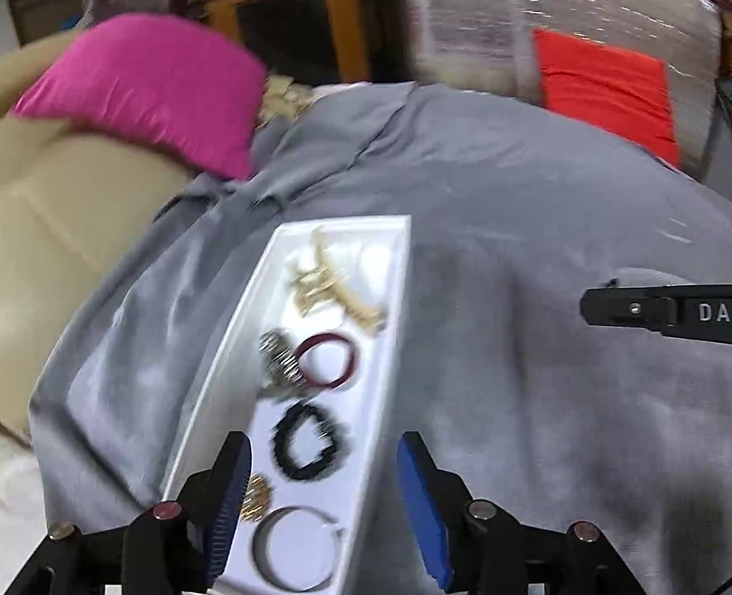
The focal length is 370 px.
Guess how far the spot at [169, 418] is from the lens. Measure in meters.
around 0.269 metres
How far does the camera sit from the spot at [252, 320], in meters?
around 0.314 metres
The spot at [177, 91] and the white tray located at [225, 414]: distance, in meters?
around 0.445 metres
